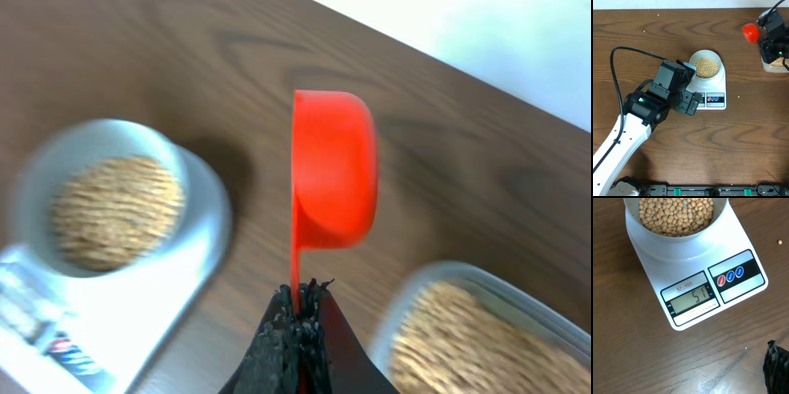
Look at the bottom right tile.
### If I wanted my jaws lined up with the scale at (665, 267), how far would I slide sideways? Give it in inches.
Left 0.7 inches

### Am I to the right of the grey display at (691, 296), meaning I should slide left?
No

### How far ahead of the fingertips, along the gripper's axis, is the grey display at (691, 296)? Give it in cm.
Around 15.8 centimeters

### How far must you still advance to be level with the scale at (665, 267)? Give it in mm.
Around 174 millimeters

